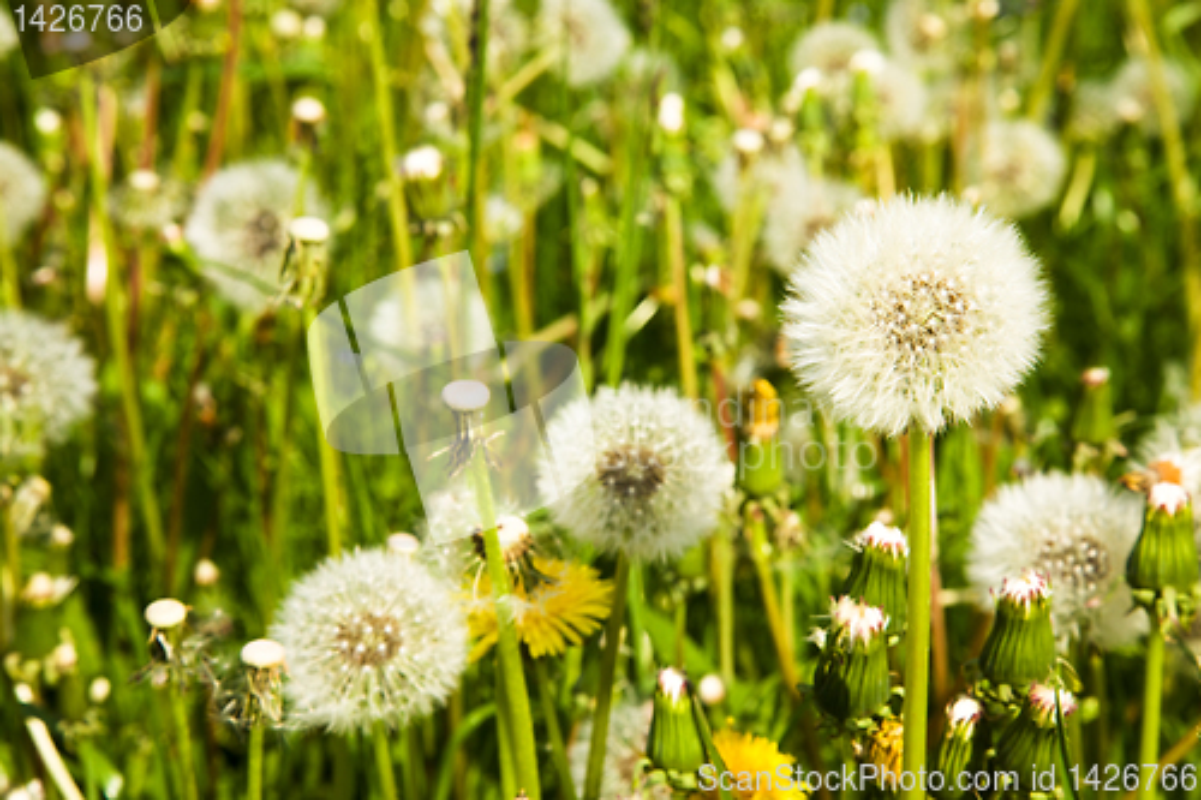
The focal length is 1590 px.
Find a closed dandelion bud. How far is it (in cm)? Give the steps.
Pixel: (853, 661)
Edges: (846, 719), (856, 601)
Apparent size = √((856 − 846)² + (719 − 601)²) = 118 px
True size ≈ 2.2 cm
Depth = focal length × true size / apparent size = 1590 × 2.2 / 118 = 29.6 cm
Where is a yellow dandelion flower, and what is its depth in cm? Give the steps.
Pixel: (546, 609)
Edges: (471, 628), (611, 592)
Apparent size = √((611 − 471)² + (628 − 592)²) = 145 px
True size ≈ 3.2 cm
Depth = focal length × true size / apparent size = 1590 × 3.2 / 145 = 35.1 cm
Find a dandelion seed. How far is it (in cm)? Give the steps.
Pixel: (913, 315)
Edges: (789, 344), (1041, 284)
Apparent size = √((1041 − 789)² + (344 − 284)²) = 259 px
True size ≈ 4.8 cm
Depth = focal length × true size / apparent size = 1590 × 4.8 / 259 = 29.5 cm
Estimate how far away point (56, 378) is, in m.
0.471
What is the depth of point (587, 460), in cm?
35.6
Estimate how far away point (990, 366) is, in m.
0.292
